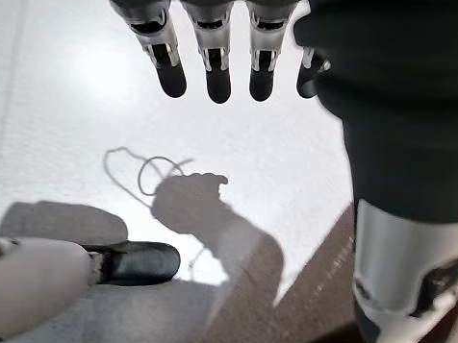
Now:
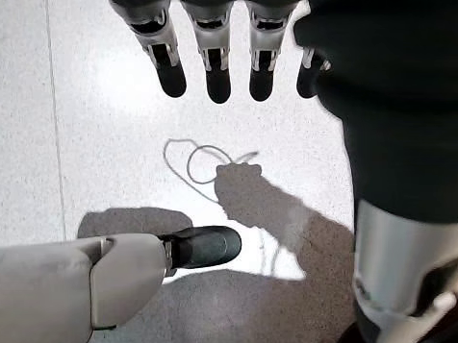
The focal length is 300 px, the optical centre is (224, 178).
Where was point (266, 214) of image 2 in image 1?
[210, 238]
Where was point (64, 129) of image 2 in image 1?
[16, 107]
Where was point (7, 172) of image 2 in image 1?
out of view
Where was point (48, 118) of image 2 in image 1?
[0, 92]
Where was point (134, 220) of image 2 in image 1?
[70, 219]
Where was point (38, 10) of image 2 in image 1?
out of view
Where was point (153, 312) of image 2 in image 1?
[68, 322]
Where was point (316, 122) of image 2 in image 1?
[276, 158]
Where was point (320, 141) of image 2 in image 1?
[277, 177]
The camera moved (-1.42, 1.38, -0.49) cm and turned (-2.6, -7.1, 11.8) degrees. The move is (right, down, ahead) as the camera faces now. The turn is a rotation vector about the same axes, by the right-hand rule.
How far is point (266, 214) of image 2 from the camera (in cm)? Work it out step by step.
In image 1: (210, 238)
Lens distortion: small
With the camera's turn undone = (210, 238) rotated by (2.6, 7.1, -11.8) degrees = (258, 222)
Disparity in x = 258 − 266 = -8 px, too small to triangulate
Depth ≈ 54.3 cm
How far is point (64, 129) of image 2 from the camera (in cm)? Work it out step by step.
In image 1: (16, 107)
Lens distortion: small
With the camera's turn undone = (16, 107) rotated by (2.6, 7.1, -11.8) degrees = (55, 136)
Disparity in x = 55 − 64 = -9 px, too small to triangulate
Depth ≈ 54.5 cm
